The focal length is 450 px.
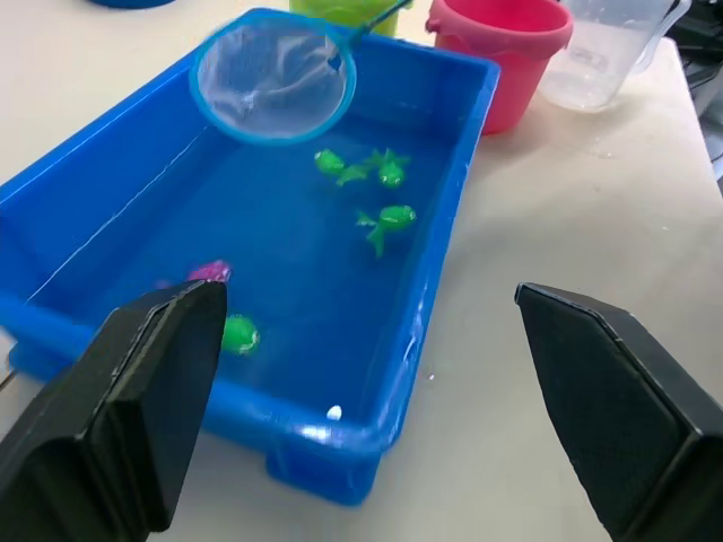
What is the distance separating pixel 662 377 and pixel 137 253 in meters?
0.24

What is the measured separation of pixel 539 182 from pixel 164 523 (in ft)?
1.18

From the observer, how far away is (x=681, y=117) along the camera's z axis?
1.479 ft

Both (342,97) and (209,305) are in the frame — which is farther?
(342,97)

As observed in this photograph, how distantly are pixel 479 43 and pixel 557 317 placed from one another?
30.0cm

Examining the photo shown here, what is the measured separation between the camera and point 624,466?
0.06 meters

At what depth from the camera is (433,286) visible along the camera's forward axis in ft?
0.59

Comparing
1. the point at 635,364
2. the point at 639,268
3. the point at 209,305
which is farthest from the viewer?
the point at 639,268

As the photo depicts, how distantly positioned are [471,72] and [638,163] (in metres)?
0.19

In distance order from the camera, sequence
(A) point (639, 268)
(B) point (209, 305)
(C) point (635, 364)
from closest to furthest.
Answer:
(C) point (635, 364), (B) point (209, 305), (A) point (639, 268)

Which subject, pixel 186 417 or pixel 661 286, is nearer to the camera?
pixel 186 417

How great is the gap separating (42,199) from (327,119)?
13.4 centimetres

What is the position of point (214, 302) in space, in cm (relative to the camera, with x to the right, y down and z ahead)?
(-2.9, 0.6, 8.9)

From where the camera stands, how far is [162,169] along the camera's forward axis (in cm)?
26.1

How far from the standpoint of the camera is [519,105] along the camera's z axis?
1.238 feet

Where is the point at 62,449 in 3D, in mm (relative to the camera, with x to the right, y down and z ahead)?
(-34, 21, 51)

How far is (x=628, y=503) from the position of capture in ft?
0.21

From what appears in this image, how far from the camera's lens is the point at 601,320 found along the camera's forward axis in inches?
2.85

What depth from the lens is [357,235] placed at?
0.26 m

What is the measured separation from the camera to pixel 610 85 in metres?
0.41

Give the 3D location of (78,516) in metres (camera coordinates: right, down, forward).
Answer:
(-0.035, 0.030, 0.054)

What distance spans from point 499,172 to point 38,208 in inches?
12.17

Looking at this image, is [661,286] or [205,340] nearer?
[205,340]
